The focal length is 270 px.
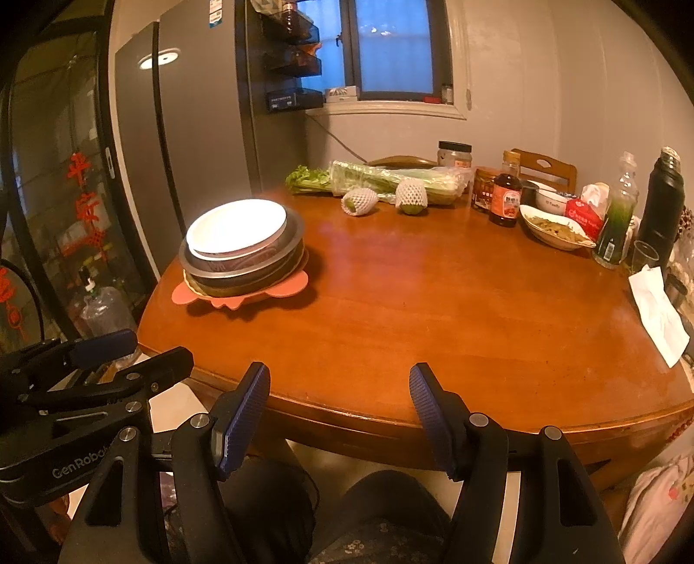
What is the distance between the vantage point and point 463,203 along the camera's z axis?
0.559 meters

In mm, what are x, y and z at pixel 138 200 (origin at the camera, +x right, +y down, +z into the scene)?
(-1191, -560, 1155)

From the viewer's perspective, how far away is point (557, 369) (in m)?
0.186

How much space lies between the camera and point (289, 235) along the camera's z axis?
26.4 centimetres

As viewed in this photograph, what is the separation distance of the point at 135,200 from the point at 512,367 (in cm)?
179.0

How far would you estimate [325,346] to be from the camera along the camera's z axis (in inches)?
9.22

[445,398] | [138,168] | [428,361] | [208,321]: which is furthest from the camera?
[138,168]

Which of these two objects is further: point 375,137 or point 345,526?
point 375,137

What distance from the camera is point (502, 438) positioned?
0.063m

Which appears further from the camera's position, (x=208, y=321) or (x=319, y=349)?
(x=208, y=321)

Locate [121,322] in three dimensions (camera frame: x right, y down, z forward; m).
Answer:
(-1.191, 0.143, 1.076)

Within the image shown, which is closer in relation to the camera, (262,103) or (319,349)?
(319,349)

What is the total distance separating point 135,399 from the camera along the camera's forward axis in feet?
0.250

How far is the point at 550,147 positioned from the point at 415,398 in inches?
69.92

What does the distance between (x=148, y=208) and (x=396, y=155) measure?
1462 millimetres

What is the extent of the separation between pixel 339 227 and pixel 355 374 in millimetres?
301

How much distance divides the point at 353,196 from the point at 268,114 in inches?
34.38

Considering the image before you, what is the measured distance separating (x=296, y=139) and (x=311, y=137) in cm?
15.6

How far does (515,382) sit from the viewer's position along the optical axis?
0.184 meters

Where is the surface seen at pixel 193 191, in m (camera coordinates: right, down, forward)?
(-0.694, -0.490, 1.038)

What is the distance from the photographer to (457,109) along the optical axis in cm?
110.4

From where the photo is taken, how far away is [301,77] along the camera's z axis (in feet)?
3.744

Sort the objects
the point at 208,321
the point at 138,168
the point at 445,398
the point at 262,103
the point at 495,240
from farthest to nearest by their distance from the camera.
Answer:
1. the point at 138,168
2. the point at 262,103
3. the point at 495,240
4. the point at 208,321
5. the point at 445,398
